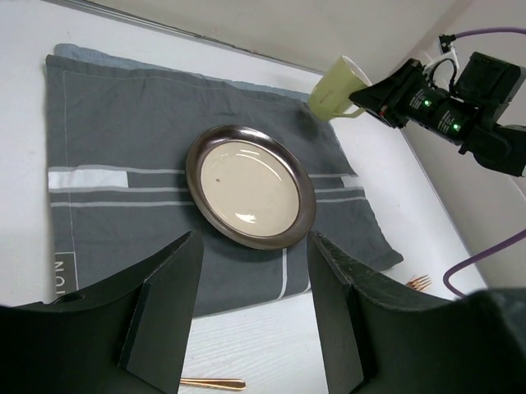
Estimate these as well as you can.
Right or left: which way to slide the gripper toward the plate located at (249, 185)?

Left.

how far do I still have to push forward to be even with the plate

Approx. 10.3 inches.

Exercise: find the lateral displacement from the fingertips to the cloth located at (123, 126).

7.7 inches to the left.

